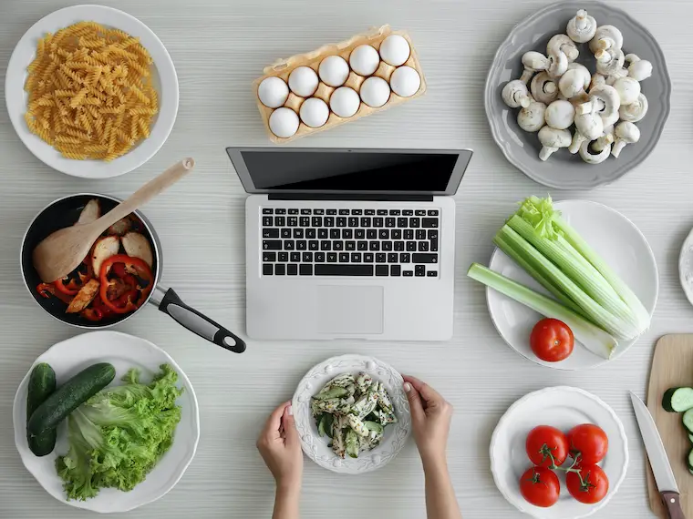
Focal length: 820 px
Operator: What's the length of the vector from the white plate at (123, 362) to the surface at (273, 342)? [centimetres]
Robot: Approx. 23.6 centimetres.
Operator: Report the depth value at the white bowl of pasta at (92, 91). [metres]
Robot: Approx. 1.222 metres.
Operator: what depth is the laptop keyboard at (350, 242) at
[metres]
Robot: Approx. 1.287 metres.
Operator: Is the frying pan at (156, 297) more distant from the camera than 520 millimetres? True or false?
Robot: True.
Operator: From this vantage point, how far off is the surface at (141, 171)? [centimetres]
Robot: Approx. 129.5 centimetres.
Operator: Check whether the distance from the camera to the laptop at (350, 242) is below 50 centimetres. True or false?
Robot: False.
